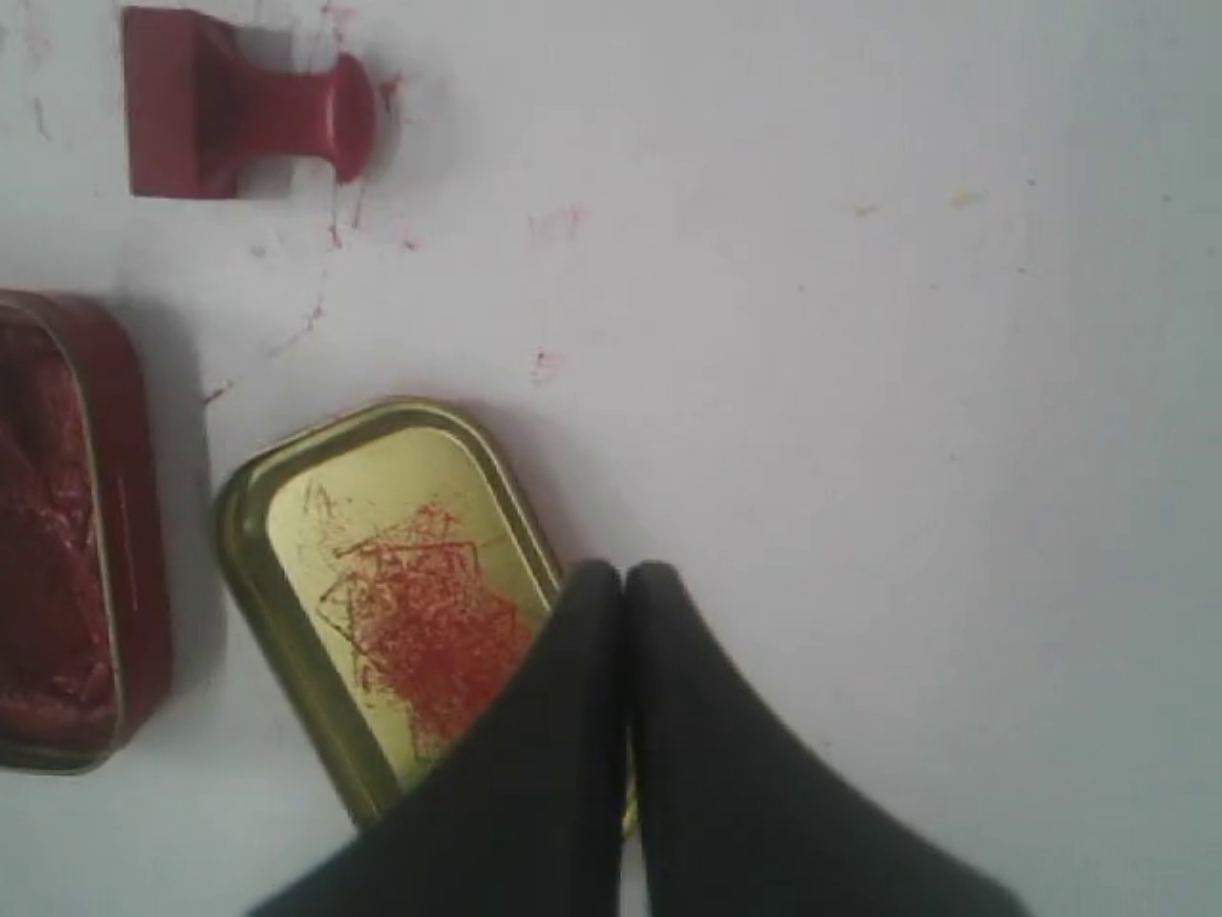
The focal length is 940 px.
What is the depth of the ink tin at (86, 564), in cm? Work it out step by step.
Actual size ≈ 12.9 cm
Edge pixels: (86, 298), (86, 770)
Size in the image = 770 - 298 = 472 px
Depth = focal length * actual size / size in the image = 940 * 12.9 / 472 = 25.7 cm
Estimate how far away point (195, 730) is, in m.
0.268
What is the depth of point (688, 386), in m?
0.226
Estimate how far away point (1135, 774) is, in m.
0.226
